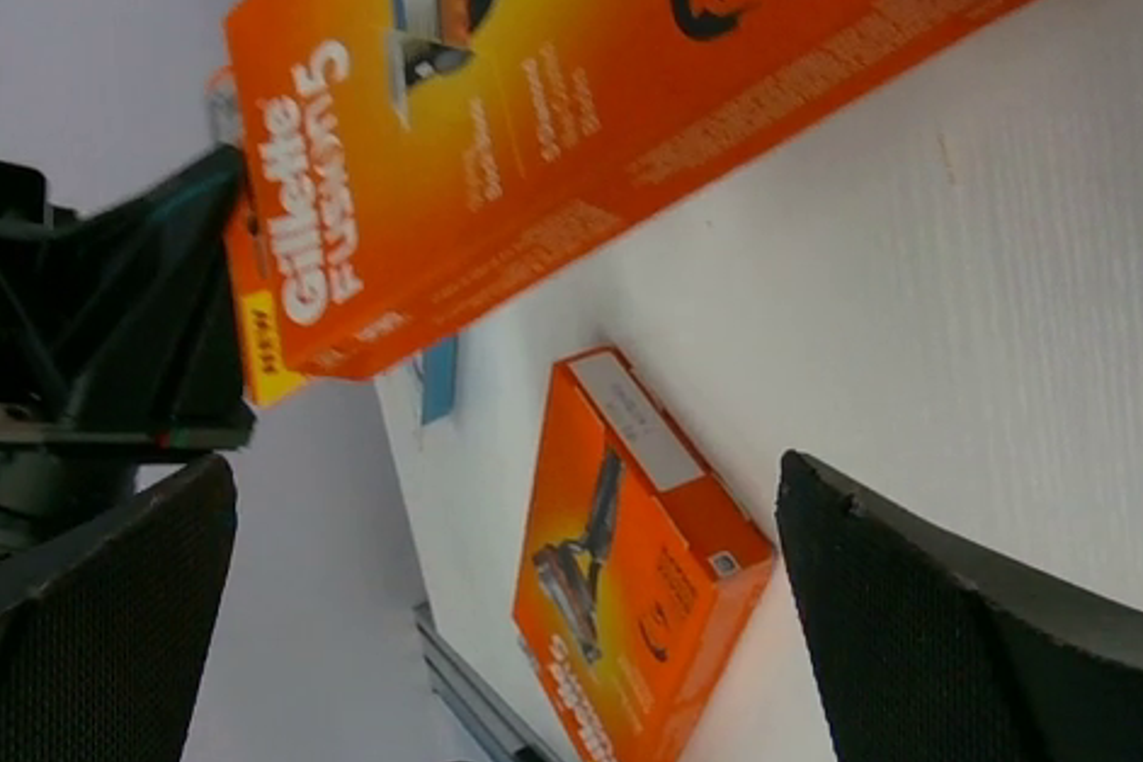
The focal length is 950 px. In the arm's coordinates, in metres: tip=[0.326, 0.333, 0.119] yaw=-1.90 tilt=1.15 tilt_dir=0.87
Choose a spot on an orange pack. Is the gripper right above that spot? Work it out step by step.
Orange pack: at (646, 569)
Going straight down, the gripper lands at: (992, 318)
Gap right in the image: about -0.081 m
Gap up in the image: about -0.130 m
Image right, in the arm's axes = (cos(yaw), sin(yaw)) = (cos(-1.90), sin(-1.90)) = (-0.323, -0.946)
Image up, in the arm's axes = (-sin(yaw), cos(yaw)) = (0.946, -0.323)
Move = gap right * image right + gap up * image up = -0.081 * (-0.323, -0.946) + (-0.130) * (0.946, -0.323) = (-0.097, 0.119) m
Target = tip + move = (0.326, 0.333) + (-0.097, 0.119) = (0.229, 0.452) m
Distance to move = sqrt((-0.097)^2 + 0.119^2) = 0.154 m
Lined up (within 0.02 m)? 0.154 >= 0.02, so no
